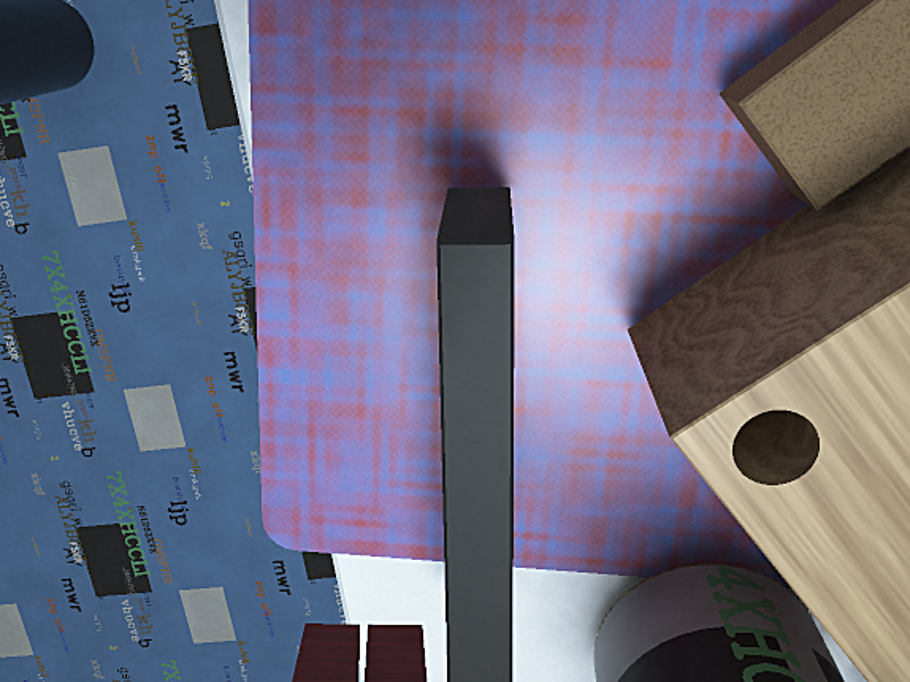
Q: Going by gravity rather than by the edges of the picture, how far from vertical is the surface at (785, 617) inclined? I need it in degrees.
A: Around 0°.
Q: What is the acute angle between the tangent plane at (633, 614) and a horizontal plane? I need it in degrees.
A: Around 90°.
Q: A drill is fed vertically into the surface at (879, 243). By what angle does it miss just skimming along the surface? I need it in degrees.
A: Around 0°.
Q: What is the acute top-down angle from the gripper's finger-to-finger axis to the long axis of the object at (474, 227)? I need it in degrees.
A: Around 86°.
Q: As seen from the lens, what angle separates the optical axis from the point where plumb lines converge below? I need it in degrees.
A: Around 22°.
